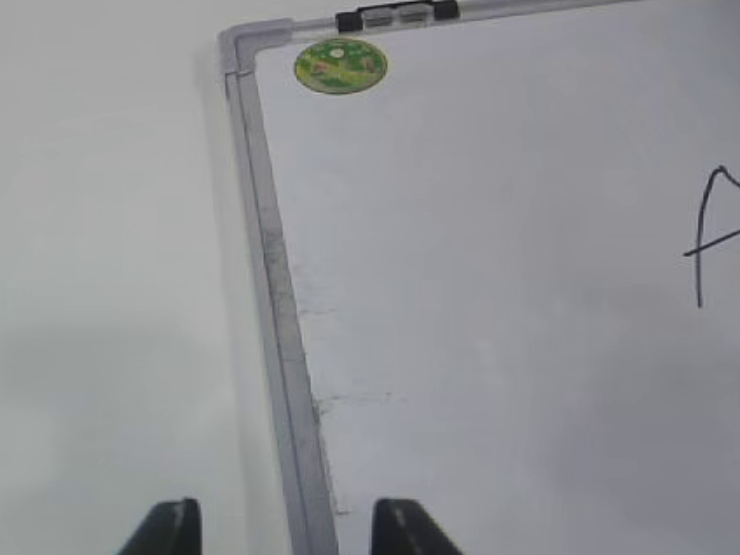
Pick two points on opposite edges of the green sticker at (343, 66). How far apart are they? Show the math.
Real span ≈ 5.4 cm
Endpoints: (295, 66), (386, 66)
Apparent span = 386 - 295 = 91 px
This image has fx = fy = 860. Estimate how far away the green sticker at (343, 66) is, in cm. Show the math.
Depth = focal length * real span / apparent span = 860 * 5.4 / 91 = 51.0 cm
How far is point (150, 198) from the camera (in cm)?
45.3
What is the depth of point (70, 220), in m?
0.45
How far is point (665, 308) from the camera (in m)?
0.39
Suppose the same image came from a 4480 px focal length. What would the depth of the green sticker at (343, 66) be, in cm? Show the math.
Depth = focal length * real span / apparent span = 4480 * 5.4 / 91 = 265.8 cm
